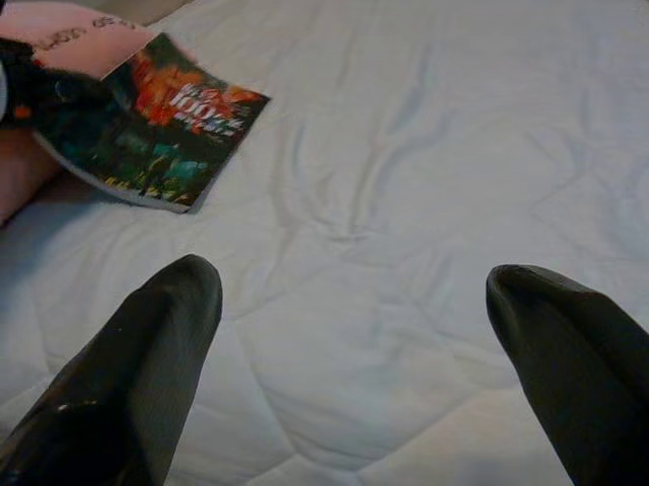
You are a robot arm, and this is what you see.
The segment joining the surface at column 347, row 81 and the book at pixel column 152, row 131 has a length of 22.0 centimetres.
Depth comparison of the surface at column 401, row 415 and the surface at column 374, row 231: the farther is the surface at column 374, row 231.
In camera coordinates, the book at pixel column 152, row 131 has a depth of 41.3 centimetres.
